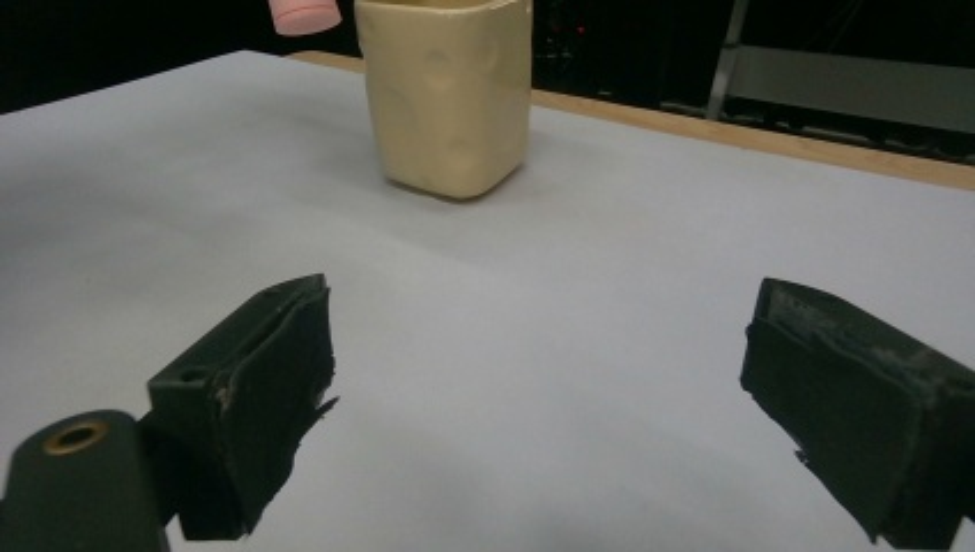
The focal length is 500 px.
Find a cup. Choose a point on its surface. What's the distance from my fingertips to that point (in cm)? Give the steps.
Where the fingertips would meet: at (526, 304), depth ≈ 11.2 cm
Cup: at (447, 97), depth ≈ 26.9 cm
Ahead = object depth − fingertip depth = 26.9 − 11.2 = 15.7 cm
Right of the fingertips ≈ -3.0 cm
Down from the fingertips ≈ -10.2 cm
Distance = √(ahead² + right² + down²) = √(15.7² + (-3.0)² + (-10.2)²) = 19.0 cm
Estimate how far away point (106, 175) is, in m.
0.361
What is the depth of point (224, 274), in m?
0.263
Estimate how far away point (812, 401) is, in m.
0.076
